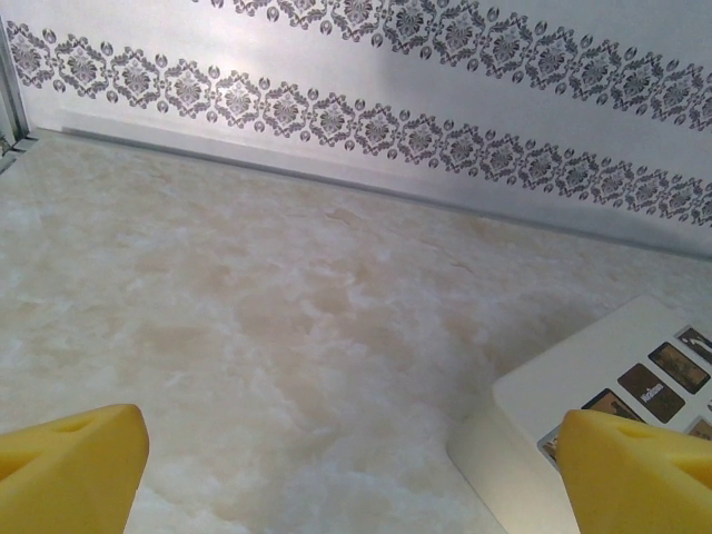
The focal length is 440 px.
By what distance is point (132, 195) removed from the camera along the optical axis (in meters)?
0.475

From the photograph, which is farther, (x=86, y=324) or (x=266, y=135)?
(x=266, y=135)

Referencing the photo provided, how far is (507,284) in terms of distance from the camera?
0.515 meters

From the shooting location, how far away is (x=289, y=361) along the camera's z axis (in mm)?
368

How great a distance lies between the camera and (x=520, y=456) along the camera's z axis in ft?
0.894

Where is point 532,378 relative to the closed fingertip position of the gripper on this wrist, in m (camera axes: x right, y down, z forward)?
(0.127, 0.041, 0.208)

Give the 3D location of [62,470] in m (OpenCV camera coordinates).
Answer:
(-0.045, 0.032, 0.069)

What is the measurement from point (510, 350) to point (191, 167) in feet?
1.388

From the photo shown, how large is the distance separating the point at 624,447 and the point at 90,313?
0.383m

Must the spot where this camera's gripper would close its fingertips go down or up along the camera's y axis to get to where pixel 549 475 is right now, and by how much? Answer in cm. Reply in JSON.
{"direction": "down", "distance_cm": 8.6}

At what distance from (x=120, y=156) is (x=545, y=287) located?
53.6 cm

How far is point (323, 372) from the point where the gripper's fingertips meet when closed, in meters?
0.279

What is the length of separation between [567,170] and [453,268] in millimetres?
259

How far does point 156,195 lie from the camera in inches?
19.05

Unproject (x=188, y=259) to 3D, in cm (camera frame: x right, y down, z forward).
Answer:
(-15.6, -1.1, 42.5)

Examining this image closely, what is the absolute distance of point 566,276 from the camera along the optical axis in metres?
0.556

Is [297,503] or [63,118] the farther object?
[63,118]

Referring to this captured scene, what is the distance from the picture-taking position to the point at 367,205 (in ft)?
1.860

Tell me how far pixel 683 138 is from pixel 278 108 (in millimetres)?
548

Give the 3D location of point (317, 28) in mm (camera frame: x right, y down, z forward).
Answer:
(-35, -273, 491)

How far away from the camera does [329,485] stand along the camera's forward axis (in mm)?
301

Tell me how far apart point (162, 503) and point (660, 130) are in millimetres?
704

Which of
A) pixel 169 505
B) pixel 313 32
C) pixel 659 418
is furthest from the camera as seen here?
pixel 313 32

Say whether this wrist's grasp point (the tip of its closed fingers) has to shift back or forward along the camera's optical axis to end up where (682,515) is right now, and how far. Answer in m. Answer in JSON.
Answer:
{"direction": "back", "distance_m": 0.032}

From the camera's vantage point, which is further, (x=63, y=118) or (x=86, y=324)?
(x=63, y=118)

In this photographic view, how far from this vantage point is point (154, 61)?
50.8 centimetres

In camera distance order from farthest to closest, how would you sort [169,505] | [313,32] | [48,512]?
1. [313,32]
2. [169,505]
3. [48,512]
